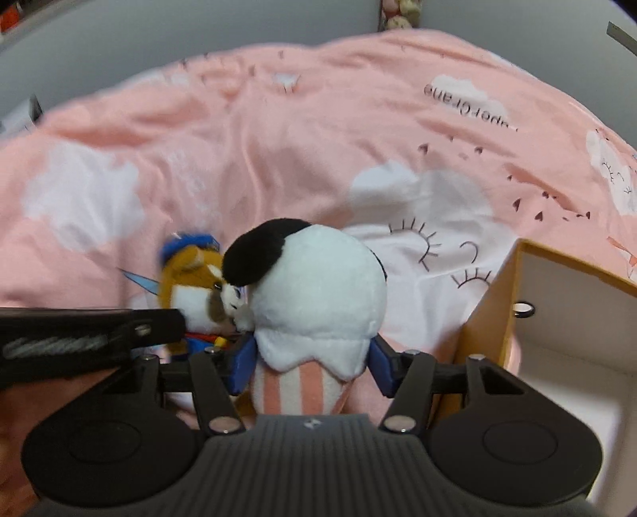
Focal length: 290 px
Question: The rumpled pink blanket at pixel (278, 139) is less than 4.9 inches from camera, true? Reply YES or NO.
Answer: NO.

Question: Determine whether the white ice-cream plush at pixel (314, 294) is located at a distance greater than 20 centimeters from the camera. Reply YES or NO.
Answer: NO.

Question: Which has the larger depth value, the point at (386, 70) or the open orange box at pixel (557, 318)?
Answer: the point at (386, 70)

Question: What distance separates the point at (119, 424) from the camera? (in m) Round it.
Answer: Its depth is about 0.05 meters.

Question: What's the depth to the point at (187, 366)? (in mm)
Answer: The point at (187, 366) sits about 86 millimeters away.

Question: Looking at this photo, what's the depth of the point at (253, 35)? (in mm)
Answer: Looks like 1115 millimeters.

